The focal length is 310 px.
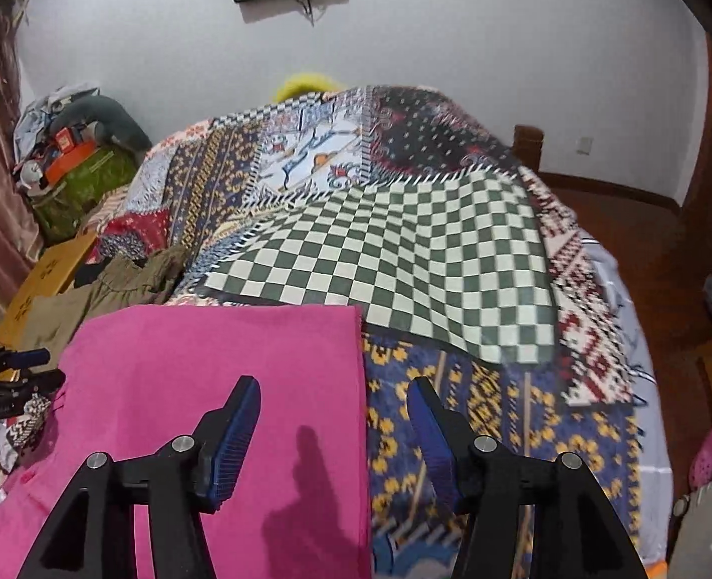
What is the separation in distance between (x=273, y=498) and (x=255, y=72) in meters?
1.37

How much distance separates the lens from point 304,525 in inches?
4.79

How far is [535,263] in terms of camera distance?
22.0cm

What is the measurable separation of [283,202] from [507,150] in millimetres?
278

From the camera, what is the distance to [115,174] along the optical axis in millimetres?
1115

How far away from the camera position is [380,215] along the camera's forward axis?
0.935 feet

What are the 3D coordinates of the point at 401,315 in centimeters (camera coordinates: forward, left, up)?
(20.3, -3.0, -1.7)

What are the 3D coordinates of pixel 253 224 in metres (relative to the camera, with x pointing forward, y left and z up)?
(0.286, 0.099, 0.065)

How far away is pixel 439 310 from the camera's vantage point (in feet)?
0.73

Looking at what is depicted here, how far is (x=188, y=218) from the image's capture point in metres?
0.44

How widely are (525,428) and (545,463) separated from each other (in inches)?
4.93

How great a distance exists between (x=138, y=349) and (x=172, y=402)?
47mm

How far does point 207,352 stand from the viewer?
16.9 cm

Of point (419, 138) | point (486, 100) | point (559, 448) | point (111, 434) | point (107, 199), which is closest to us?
point (111, 434)

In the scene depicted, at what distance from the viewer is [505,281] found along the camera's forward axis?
22.3 centimetres

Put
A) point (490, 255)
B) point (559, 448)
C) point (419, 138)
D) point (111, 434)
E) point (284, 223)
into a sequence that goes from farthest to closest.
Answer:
point (419, 138) > point (284, 223) > point (490, 255) > point (559, 448) > point (111, 434)

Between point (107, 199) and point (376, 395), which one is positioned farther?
point (107, 199)

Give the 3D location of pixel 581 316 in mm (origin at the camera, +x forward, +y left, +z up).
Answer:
(195, -178, -17)

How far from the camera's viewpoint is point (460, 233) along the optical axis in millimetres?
264

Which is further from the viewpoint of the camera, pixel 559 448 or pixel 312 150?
pixel 312 150

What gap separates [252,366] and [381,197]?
0.729 ft

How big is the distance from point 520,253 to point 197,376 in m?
0.25
